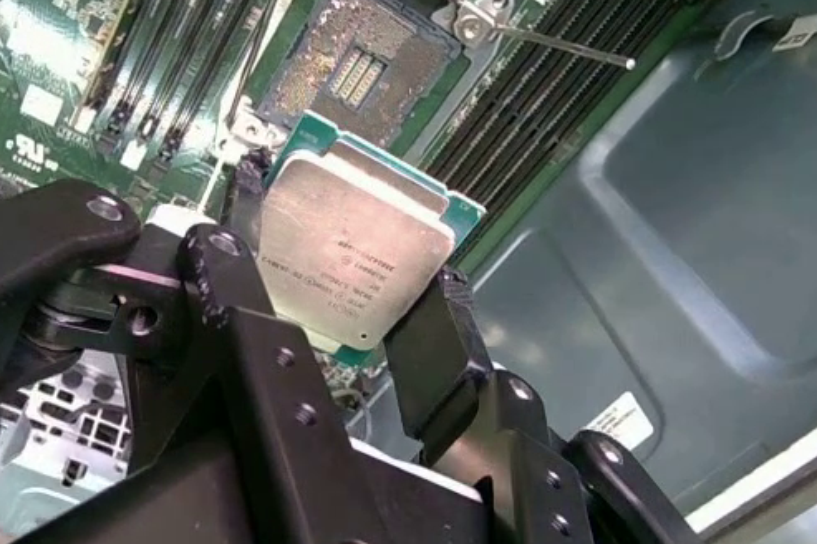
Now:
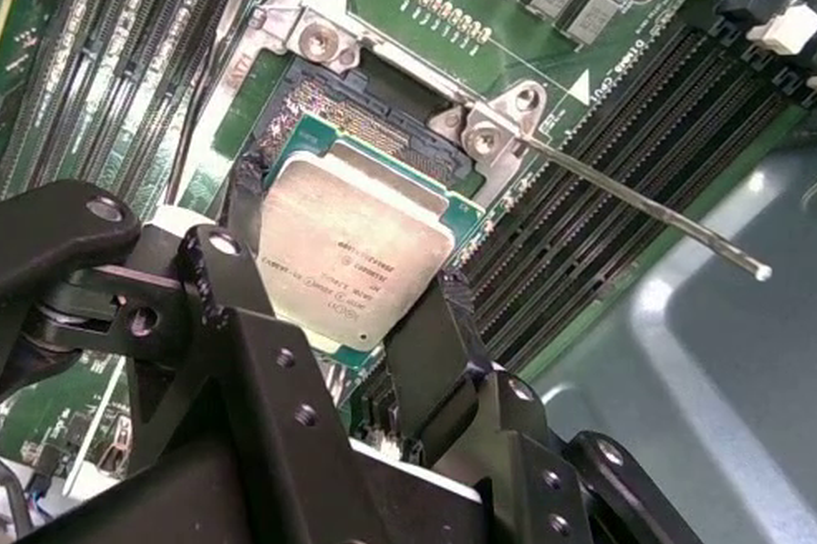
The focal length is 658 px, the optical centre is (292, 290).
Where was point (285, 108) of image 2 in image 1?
[331, 4]
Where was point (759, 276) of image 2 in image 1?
[628, 66]
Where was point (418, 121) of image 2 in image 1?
[423, 16]
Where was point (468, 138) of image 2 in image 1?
[458, 27]
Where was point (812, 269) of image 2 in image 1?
[696, 117]
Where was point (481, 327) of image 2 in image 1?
[468, 183]
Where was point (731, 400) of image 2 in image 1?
[641, 209]
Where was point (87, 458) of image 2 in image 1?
hidden
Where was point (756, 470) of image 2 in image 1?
[653, 245]
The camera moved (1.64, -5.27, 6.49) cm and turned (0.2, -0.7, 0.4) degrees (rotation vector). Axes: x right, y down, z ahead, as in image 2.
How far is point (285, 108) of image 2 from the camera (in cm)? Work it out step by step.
Same point in image 1: (331, 4)
Lens distortion: small
Corrected for the turn = (331, 4) rotated by (-0.2, 0.7, -0.4) degrees = (337, 6)
Parallax in y = 6 - 108 = -102 px
Pixels from centre = 6 - 290 = -284 px
Depth = (focal length * move down - pixels from centre * move ahead) / parallax = (658 * (-5.27) - (-284) * 6.49) / (-102) = (-3467.66 - (-1843.16)) / (-102) = -1624.5 / (-102) = 15.9 cm
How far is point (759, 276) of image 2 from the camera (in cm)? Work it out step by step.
Same point in image 1: (628, 66)
Lens distortion: small
Corrected for the turn = (628, 66) rotated by (-0.2, 0.7, -0.4) degrees = (636, 65)
Parallax in y = 65 - 276 = -211 px
Pixels from centre = 65 - 290 = -225 px
Depth = (focal length * move down - pixels from centre * move ahead) / parallax = (658 * (-5.27) - (-225) * 6.49) / (-211) = (-3467.66 - (-1460.25)) / (-211) = -2007.41 / (-211) = 9.5 cm
